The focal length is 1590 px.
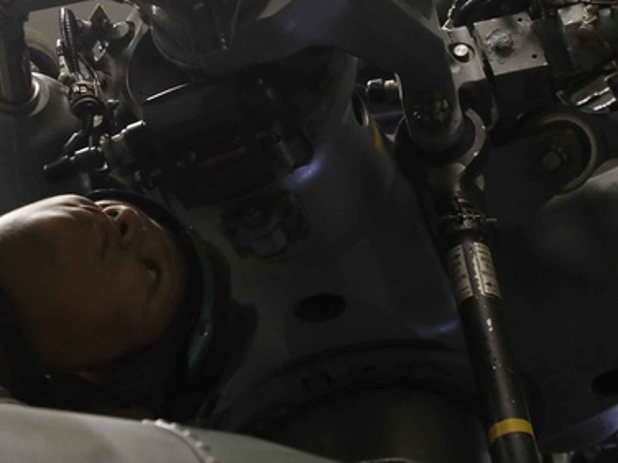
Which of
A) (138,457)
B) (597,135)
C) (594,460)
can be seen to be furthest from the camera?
(594,460)

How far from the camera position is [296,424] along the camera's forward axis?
1984 mm

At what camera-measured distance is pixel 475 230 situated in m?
1.76

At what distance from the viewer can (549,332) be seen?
1.97m

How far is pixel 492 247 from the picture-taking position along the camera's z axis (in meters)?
1.96

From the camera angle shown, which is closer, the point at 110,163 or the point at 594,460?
the point at 110,163

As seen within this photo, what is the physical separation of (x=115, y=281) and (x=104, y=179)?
147 millimetres

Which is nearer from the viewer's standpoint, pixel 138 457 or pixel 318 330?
pixel 138 457

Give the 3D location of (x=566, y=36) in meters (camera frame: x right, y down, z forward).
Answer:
(0.31, -0.24, 1.93)

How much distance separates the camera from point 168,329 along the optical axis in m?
1.92

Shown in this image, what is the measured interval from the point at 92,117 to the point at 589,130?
599 mm

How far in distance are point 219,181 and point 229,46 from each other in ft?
0.70

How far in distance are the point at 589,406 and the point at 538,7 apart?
508 mm

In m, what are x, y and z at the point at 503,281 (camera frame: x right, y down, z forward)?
(0.24, 0.06, 1.98)

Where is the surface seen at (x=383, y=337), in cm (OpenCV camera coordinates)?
(9, 13, 193)

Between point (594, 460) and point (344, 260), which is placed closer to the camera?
point (344, 260)

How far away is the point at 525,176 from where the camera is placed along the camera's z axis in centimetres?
190

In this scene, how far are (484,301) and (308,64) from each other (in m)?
0.34

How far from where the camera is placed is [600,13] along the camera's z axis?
1.94 m

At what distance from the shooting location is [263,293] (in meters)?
1.93

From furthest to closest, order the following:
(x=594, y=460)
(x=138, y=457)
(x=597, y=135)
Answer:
(x=594, y=460)
(x=597, y=135)
(x=138, y=457)

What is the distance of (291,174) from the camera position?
1.86m

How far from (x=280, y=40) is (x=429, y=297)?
42 cm
